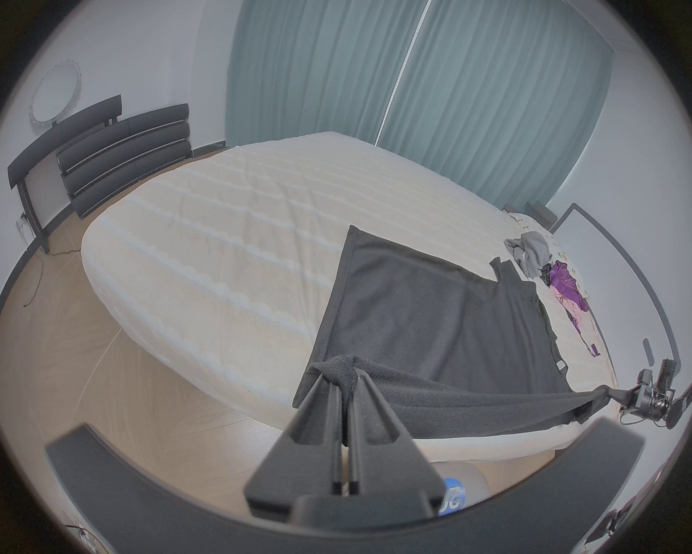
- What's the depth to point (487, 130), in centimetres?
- 99.9 centimetres
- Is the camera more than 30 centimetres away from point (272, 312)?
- No
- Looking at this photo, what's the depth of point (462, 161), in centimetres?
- 125.1 centimetres
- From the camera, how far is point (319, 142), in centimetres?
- 78.7 centimetres
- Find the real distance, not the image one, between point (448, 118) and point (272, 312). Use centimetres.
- 176.9 centimetres
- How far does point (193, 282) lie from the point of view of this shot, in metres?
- 0.193 metres
